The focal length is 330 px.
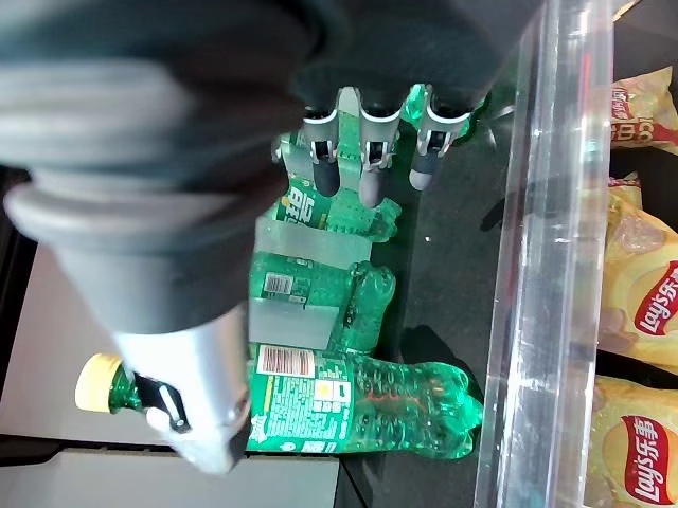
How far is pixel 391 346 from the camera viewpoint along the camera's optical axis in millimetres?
372

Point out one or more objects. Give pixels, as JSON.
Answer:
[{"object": "clear rail", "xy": [540, 266]}, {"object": "green bottles", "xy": [360, 406]}]

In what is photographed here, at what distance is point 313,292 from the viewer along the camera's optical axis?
40.3cm

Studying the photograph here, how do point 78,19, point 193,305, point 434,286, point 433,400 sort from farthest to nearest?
point 434,286
point 433,400
point 193,305
point 78,19

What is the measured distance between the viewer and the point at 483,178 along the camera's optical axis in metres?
0.282

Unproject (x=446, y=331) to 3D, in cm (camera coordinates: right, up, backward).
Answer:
(11.0, -5.5, -29.7)

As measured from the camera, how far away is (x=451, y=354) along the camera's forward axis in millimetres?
285

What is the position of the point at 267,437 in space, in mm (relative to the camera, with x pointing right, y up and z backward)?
(-33, -99, -197)

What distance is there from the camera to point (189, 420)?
7.9cm

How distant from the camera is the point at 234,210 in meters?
0.055

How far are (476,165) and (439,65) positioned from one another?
242mm

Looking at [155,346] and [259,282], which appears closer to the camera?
[155,346]

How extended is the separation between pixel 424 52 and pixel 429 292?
10.93 inches

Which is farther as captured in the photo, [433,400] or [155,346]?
[433,400]

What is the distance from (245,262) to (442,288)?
27.7cm

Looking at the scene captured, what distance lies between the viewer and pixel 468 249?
28.7 centimetres

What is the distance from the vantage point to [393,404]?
22.2 cm

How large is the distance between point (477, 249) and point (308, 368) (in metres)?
0.172
